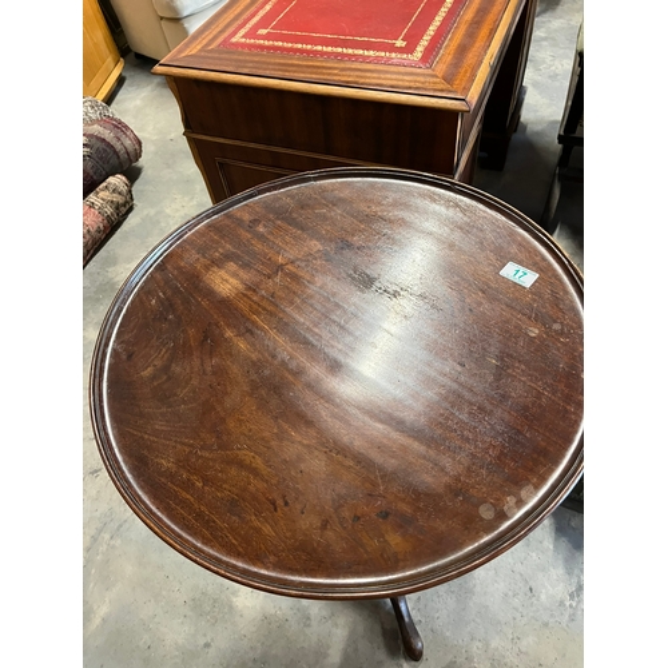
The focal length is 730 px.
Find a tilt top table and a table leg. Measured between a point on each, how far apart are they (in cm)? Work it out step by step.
Tilt top table: at (344, 385), depth ≈ 114.0 cm
Table leg: at (408, 628), depth ≈ 142.7 cm
Offset across the image ≈ 51.4 cm
Depth offset = 142.7 − 114.0 = 28.7 cm
Straight-line distance = √(offset across the image² + depth offset²) = √(51.4² + 28.7²) = 58.9 cm
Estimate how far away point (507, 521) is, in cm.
101.9
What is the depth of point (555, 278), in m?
1.210
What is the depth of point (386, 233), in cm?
129.0
